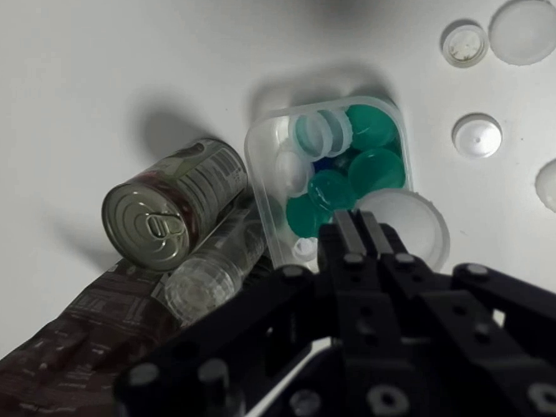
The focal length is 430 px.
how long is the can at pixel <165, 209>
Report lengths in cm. 12.7 centimetres
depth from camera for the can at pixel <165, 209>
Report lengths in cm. 30.0 centimetres
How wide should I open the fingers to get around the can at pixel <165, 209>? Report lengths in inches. 2.6 inches
